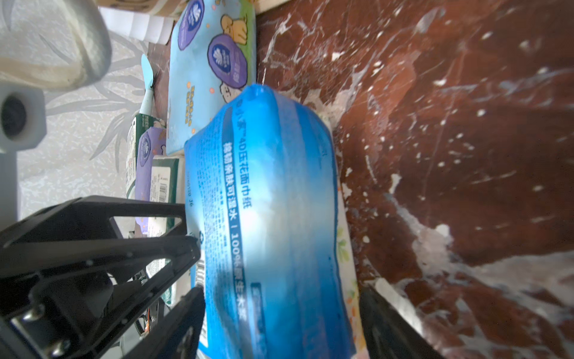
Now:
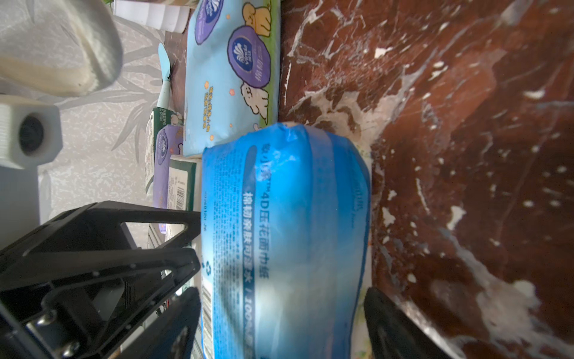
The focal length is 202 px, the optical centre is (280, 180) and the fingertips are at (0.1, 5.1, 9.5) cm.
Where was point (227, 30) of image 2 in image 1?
[207, 37]
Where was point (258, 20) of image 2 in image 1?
[235, 30]
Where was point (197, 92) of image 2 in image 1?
[180, 92]
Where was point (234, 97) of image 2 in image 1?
[214, 94]
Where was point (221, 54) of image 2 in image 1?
[202, 58]
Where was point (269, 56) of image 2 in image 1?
[246, 61]
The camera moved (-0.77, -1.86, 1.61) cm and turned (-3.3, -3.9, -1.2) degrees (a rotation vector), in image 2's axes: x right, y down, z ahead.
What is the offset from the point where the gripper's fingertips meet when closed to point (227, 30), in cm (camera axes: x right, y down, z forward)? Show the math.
In image 1: (207, 37)
Lens distortion: small
Without the rotation = (207, 37) rotated by (3.3, 3.9, 1.2) degrees = (223, 21)
Disparity in y = 21 - 30 = -9 px, too small to triangulate
Depth: about 14.7 cm
Right of the camera: about -3.8 cm
Down from the camera: about -10.2 cm
From the fingertips = (right, down, depth) - fingertips = (-3.8, -10.2, 14.7) - (0.1, 5.1, 9.5) = (-3.9, -15.3, 5.2) cm
If I closed now, would that point be between the fingertips? no
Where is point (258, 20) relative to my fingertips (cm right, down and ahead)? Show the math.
In image 1: (235, 30)
Lens distortion: small
Without the rotation = (235, 30) rotated by (3.3, 3.9, 1.2) degrees = (251, 12)
Disparity in y = 12 - 20 = -8 px, too small to triangulate
Depth: about 15.7 cm
Right of the camera: about -1.7 cm
Down from the camera: about -11.6 cm
From the fingertips = (right, down, depth) - fingertips = (-1.7, -11.6, 15.7) - (0.1, 5.1, 9.5) = (-1.8, -16.7, 6.2) cm
If I closed now, would that point be between the fingertips? no
